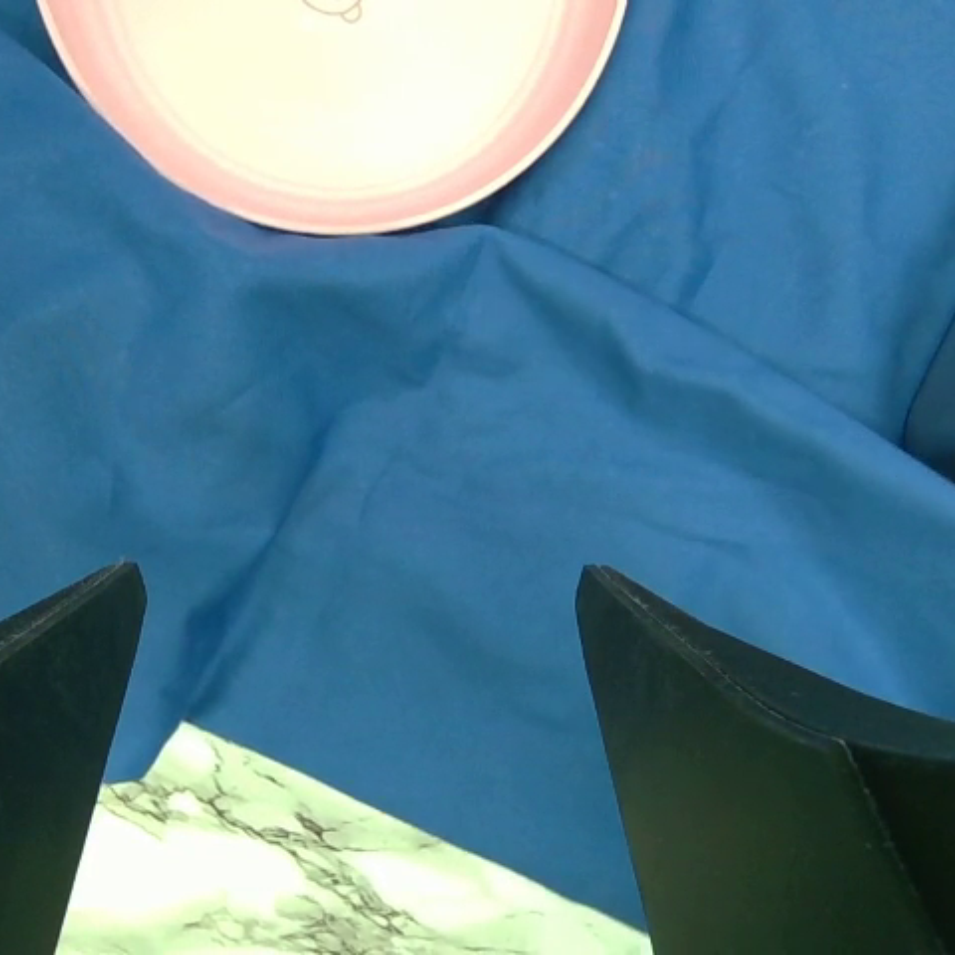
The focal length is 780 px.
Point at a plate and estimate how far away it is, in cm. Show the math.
Position in the image: (327, 118)
Edge pixels: (104, 117), (573, 117)
Size in the image = 573 - 104 = 469 px
Physical size ≈ 16.3 cm
Depth = focal length · physical size / size in the image = 780 · 16.3 / 469 = 27.1 cm
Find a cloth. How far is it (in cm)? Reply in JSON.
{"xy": [361, 452], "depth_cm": 29.9}
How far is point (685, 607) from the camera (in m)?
0.31
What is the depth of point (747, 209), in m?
0.30
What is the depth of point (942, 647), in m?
0.32
